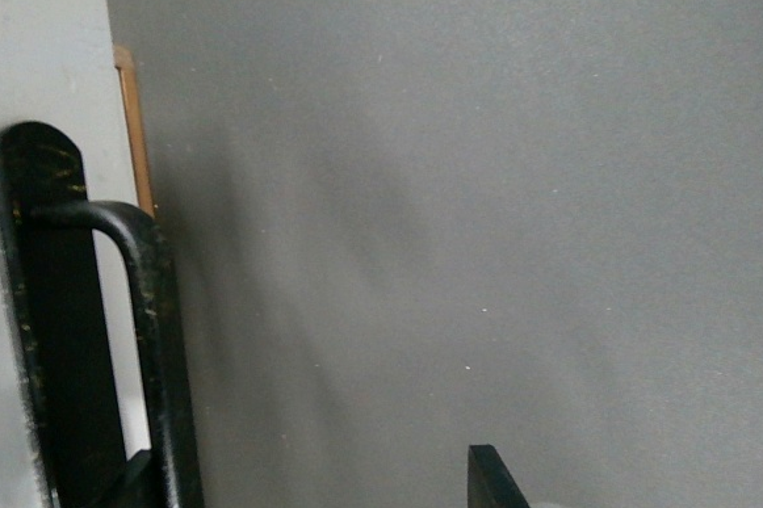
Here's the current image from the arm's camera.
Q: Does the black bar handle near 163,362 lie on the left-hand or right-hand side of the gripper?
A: left
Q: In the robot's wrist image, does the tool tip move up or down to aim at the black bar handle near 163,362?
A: up
